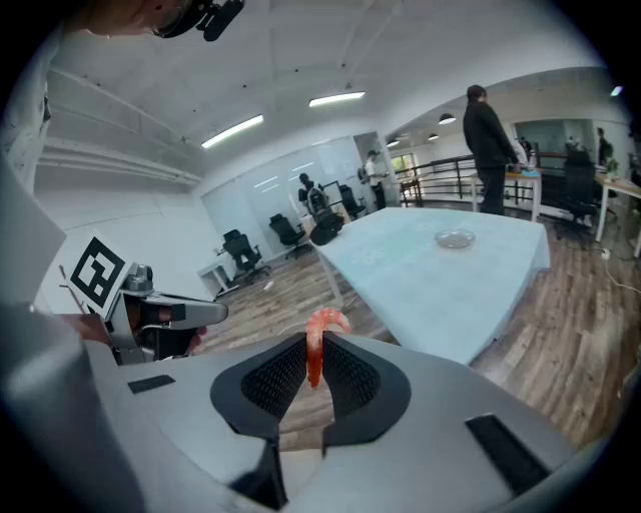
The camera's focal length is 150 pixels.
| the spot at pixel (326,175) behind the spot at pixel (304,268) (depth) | 3.2 ft |
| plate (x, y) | (456,237) |
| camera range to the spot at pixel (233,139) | 9.4 ft |
